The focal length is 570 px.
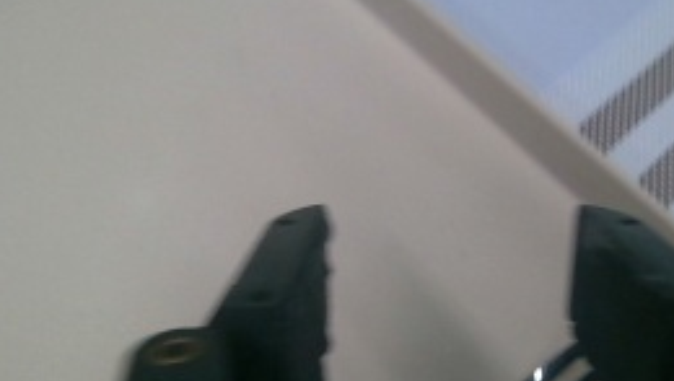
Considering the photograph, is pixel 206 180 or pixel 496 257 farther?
pixel 206 180

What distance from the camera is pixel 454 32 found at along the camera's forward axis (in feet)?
0.66

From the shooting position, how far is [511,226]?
0.16 m

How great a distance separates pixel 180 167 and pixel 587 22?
15.0cm

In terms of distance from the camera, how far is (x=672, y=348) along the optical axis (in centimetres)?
6.3

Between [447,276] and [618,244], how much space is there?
8.0 centimetres

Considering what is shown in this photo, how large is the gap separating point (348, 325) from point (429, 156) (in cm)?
5.8

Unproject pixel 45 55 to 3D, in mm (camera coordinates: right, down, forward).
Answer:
(-104, -48, 217)

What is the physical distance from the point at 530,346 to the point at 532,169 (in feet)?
0.18

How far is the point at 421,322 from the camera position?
150mm

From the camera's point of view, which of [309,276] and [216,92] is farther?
[216,92]

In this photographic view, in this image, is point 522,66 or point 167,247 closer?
point 167,247

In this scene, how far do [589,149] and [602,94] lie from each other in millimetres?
24

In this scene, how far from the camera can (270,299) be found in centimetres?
7.5

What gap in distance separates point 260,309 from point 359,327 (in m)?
0.08

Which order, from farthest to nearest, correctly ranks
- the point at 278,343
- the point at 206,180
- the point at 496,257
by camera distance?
the point at 206,180, the point at 496,257, the point at 278,343

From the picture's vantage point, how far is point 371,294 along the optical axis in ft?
0.51

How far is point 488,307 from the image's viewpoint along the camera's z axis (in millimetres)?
149

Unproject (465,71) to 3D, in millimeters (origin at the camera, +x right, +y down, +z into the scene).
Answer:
(44, -40, 190)

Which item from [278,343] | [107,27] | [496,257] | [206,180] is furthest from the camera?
[107,27]

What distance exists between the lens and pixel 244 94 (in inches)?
7.72

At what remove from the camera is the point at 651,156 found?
6.58 inches

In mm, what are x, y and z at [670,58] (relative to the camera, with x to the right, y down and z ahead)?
(115, -46, 185)
